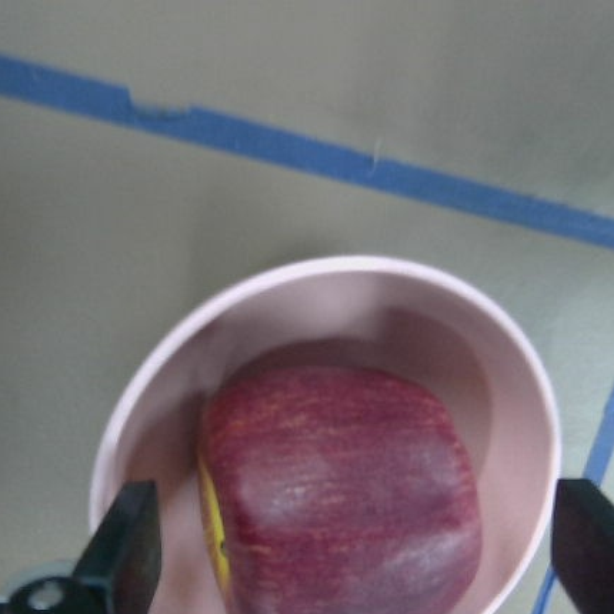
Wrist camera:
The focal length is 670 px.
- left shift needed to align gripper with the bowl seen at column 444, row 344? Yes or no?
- no
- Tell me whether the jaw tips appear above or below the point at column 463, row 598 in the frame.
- Above.
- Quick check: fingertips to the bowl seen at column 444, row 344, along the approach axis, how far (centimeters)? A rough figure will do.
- About 4 cm.
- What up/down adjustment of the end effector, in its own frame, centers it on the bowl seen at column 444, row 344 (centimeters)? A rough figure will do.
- 3 cm up.
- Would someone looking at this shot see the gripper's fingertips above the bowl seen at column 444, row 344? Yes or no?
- No.
